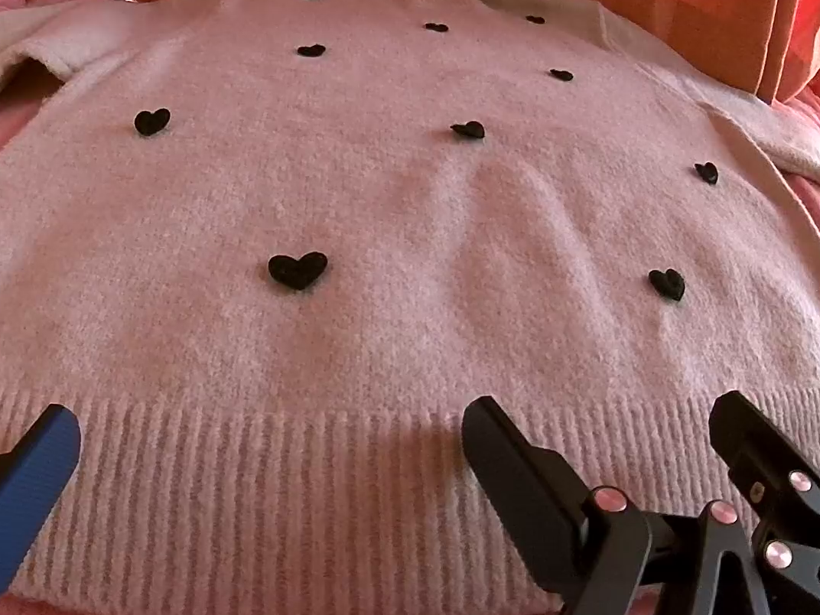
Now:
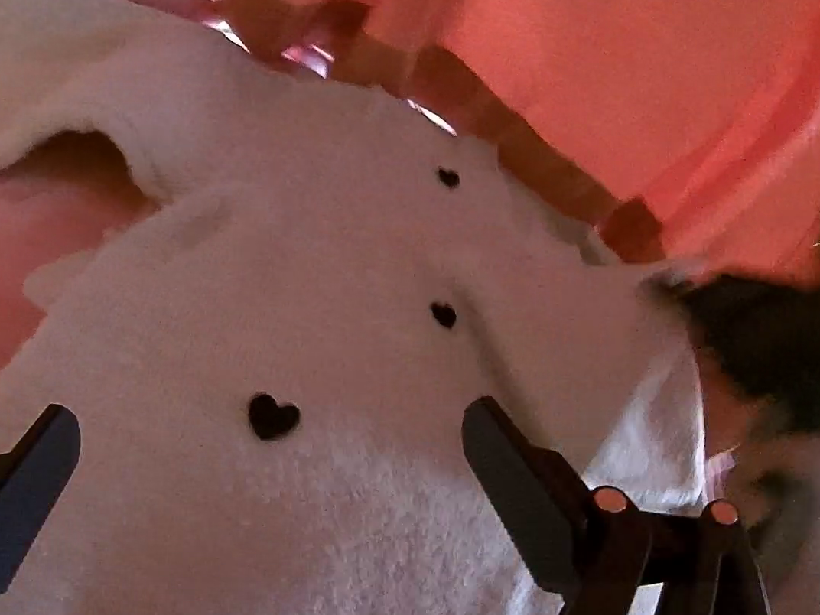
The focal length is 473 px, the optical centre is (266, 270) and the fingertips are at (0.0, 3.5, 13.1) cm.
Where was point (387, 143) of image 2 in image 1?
out of view
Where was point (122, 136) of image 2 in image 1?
[37, 52]
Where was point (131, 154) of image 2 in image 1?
[47, 58]
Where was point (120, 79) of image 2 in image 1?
[32, 32]
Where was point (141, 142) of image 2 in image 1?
[53, 50]
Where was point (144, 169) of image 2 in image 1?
[61, 64]
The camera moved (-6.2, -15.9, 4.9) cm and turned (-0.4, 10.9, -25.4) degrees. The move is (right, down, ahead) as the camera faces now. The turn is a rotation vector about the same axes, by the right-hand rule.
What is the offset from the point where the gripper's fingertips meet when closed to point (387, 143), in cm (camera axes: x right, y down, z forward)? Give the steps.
Same point in image 1: out of view, so can't triangulate
Depth by eye ~ 34.1 cm
Right of the camera ~ 9.2 cm
Down from the camera ~ -9.6 cm
From the fingertips = (right, down, depth) - fingertips = (9.2, -9.6, 34.1) - (0.0, 3.5, 13.1) = (9.2, -13.1, 21.0) cm
Between the fingers? no
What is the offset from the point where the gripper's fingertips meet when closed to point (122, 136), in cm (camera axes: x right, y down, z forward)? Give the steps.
Same point in image 1: (37, 52)
Lens distortion: too large to triangulate
Depth by eye ~ 20.9 cm
Right of the camera ~ -6.8 cm
Down from the camera ~ -6.3 cm
From the fingertips = (right, down, depth) - fingertips = (-6.8, -6.3, 20.9) - (0.0, 3.5, 13.1) = (-6.8, -9.8, 7.8) cm
Between the fingers? no
